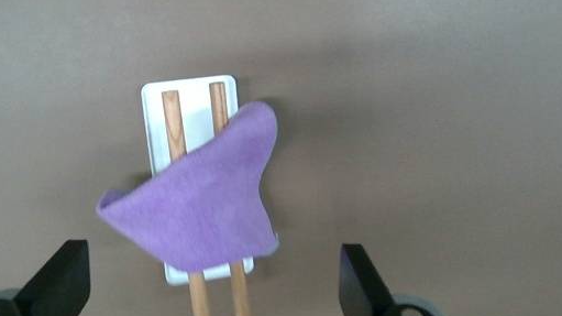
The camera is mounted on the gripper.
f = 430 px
Query: Does the purple cloth at pixel column 197, row 216 lie closer than 10 in to the tips of the claw?
Result: yes
